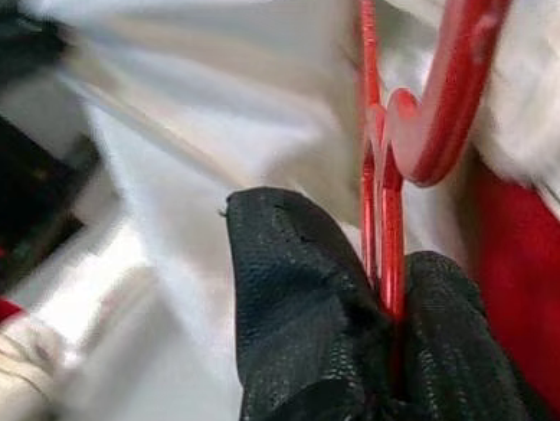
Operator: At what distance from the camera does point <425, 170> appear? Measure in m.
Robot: ~0.06 meters
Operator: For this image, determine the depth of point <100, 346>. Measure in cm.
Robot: ~55 centimeters
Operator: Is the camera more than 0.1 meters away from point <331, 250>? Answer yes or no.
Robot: no
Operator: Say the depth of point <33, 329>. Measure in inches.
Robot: ~23 inches
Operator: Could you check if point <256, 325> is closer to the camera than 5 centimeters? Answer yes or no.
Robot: no
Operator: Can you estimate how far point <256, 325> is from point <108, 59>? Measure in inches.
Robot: ~6 inches
